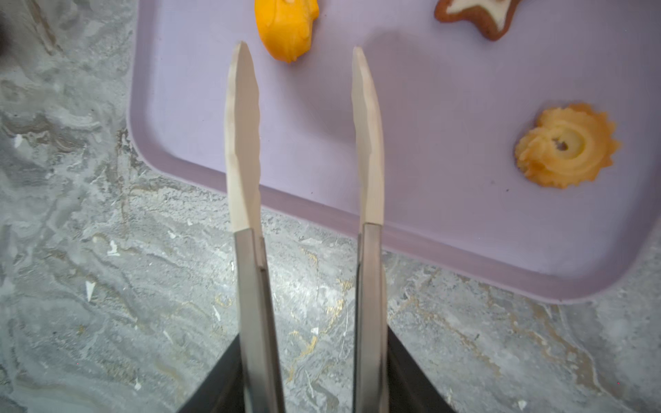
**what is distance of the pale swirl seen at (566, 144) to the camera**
It's 121 mm away.

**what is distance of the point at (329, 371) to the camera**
It's 172 mm away.

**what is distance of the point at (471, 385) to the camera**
It's 155 mm away.

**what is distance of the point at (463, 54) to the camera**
It's 124 mm away.

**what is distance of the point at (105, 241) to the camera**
It's 192 mm away.

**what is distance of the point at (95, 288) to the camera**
It's 202 mm away.

